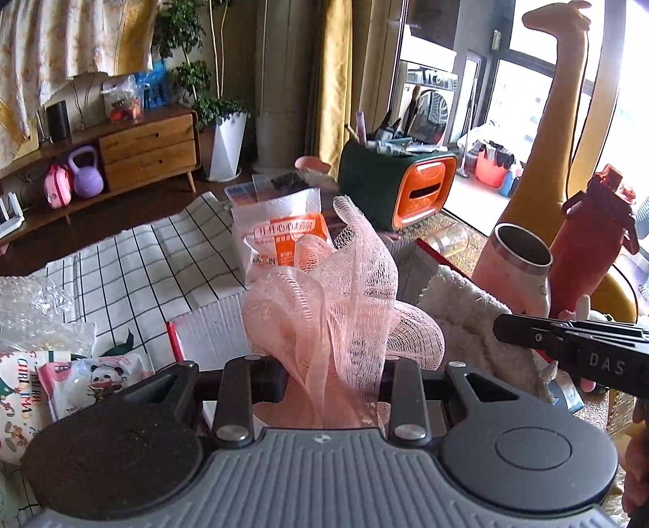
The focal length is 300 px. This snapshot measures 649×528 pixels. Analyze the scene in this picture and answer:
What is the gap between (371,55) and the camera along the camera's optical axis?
4.222 ft

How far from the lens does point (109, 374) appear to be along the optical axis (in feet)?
0.836

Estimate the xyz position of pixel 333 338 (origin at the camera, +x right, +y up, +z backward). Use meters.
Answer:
(0.004, -0.024, -0.106)

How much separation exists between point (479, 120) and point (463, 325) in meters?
2.894

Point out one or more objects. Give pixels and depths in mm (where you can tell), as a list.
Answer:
- orange snack bag (280,240): 375 mm
- checked cloth (142,264): 416 mm
- pink mesh bath puff (337,309)

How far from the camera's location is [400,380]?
85 millimetres

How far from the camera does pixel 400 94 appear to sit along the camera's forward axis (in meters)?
1.521

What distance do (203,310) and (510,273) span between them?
12.32 inches

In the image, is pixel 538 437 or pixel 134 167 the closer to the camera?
pixel 538 437

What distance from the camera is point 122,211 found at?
138.2 cm

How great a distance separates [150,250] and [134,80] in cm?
134.6

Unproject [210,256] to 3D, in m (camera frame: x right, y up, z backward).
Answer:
(-0.165, 0.020, -0.434)

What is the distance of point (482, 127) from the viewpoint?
2.241 metres

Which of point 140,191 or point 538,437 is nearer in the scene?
point 538,437

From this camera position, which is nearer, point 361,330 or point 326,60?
point 361,330

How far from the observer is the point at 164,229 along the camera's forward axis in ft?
1.613

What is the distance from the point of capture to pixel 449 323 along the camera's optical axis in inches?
7.99

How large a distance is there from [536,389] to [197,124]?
1608 mm
